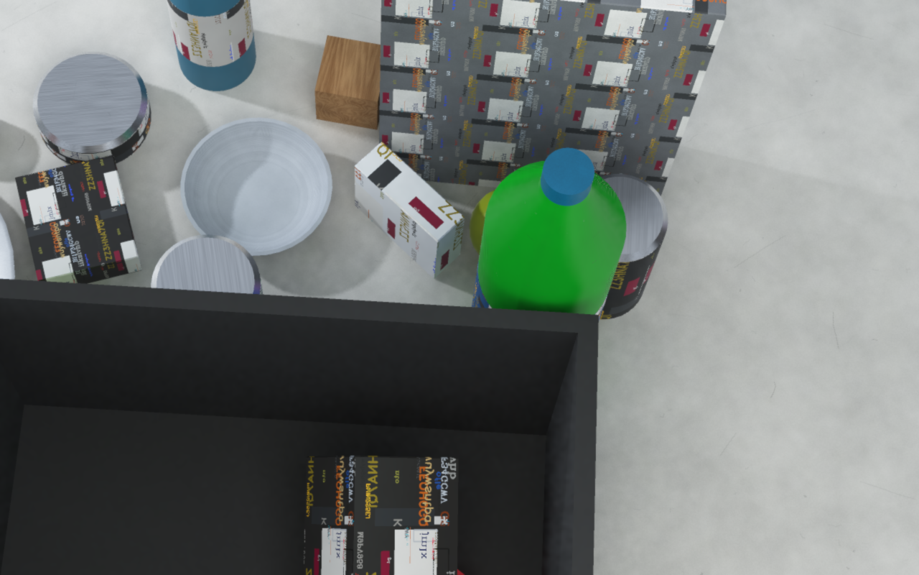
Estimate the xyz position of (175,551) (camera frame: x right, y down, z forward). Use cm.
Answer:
(-19.8, 18.4, 129.5)

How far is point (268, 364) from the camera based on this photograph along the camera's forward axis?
1.22 meters

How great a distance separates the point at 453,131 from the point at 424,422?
20.9cm

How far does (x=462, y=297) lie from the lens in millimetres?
1377

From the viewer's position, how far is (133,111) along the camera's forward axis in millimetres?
1381

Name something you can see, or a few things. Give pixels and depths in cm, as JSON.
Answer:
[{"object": "bowl", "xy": [257, 185], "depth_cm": 139.8}, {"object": "cube", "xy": [349, 83], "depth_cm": 138.4}]

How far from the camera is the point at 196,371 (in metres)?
1.24

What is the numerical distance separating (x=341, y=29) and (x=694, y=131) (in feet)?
0.94

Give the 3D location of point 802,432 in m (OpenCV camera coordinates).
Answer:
(0.250, 0.105, 1.351)

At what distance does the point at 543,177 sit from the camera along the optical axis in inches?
42.35

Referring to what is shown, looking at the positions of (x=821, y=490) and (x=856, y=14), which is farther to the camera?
(x=856, y=14)

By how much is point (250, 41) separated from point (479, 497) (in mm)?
384

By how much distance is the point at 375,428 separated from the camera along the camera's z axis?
1334 mm

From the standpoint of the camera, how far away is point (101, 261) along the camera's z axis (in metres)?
1.35

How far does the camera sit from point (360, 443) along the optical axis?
1329 mm

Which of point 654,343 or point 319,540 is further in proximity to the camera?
point 654,343

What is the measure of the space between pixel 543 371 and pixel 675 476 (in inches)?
7.17

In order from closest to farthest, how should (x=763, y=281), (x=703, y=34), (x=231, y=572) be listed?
(x=703, y=34)
(x=231, y=572)
(x=763, y=281)
